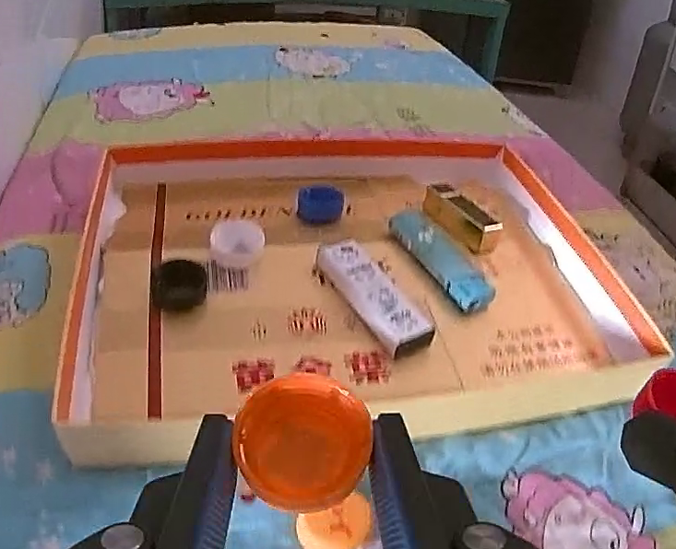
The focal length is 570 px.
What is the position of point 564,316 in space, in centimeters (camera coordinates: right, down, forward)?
(13.8, 2.5, 32.4)

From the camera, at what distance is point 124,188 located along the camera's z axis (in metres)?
0.373

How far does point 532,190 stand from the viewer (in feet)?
1.282

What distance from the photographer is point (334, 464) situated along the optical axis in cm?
11.8

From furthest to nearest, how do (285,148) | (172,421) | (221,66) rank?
(221,66) > (285,148) > (172,421)

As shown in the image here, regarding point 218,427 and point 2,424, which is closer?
point 218,427

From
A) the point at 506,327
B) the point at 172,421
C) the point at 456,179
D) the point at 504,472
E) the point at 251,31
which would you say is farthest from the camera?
the point at 251,31

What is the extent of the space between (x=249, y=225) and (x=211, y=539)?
24.8 cm

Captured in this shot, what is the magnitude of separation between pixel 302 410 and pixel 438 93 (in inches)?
20.96

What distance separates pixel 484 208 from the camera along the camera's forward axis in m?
0.401

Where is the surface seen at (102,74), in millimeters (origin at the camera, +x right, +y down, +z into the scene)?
(-257, -223, 560)

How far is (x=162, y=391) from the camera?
9.77 inches

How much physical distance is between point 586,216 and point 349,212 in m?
0.197

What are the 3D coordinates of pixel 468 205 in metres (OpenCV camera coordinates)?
(0.087, -0.045, 0.368)

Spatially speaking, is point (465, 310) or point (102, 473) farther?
point (465, 310)

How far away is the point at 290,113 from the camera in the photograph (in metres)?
0.499

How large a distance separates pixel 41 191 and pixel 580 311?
37.6 cm

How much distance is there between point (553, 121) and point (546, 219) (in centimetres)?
183.0

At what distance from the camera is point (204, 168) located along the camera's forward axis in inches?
15.03

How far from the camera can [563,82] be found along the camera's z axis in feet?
7.345

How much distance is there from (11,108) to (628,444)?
480mm

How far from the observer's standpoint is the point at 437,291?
32.4 cm

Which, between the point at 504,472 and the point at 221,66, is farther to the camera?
the point at 221,66
